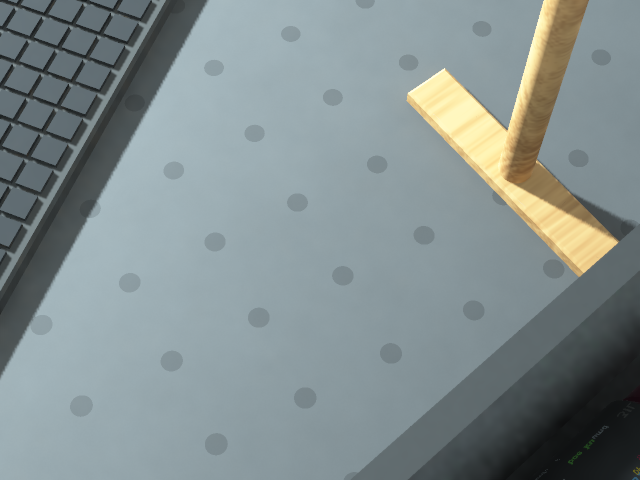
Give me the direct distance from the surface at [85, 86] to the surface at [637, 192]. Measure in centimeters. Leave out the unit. 33.6
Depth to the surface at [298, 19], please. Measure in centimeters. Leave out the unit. 80.5
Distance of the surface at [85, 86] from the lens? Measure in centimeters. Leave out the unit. 76.2
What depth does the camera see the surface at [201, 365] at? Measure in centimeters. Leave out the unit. 69.8
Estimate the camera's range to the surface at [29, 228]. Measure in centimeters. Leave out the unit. 71.9
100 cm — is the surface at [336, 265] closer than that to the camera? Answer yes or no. yes
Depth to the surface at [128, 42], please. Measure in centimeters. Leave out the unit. 77.8
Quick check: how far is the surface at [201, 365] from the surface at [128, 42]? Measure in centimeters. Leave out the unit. 21.3
